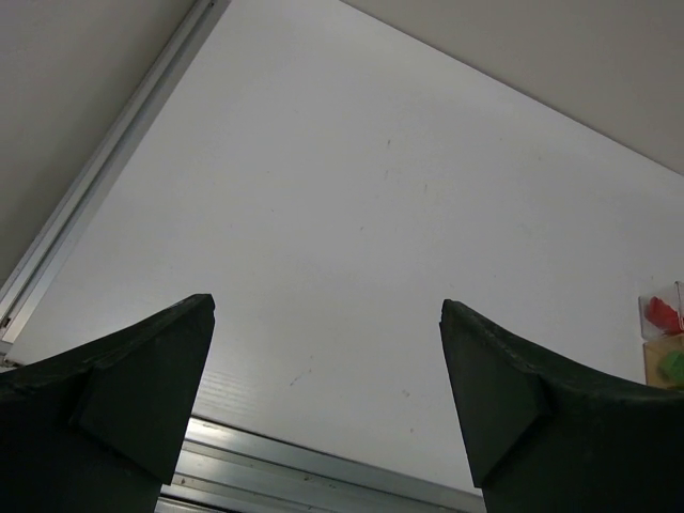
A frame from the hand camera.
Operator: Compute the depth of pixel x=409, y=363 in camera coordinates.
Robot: Somewhere near 49.9 centimeters.
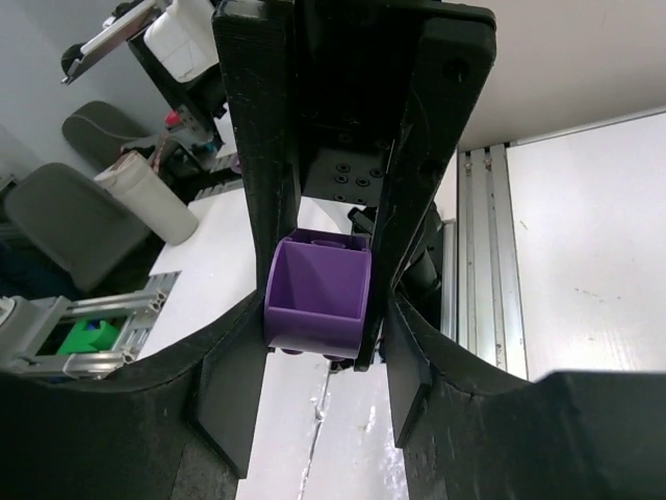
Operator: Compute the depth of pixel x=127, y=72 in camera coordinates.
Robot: Somewhere near 229.6 centimeters.
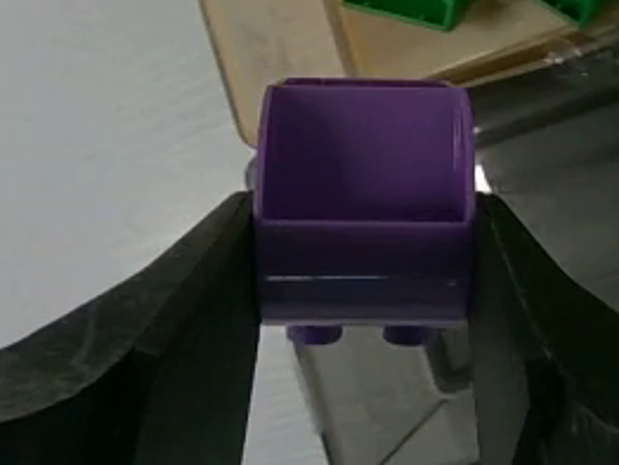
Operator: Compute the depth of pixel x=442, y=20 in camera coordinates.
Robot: Somewhere near 23.6 centimeters.
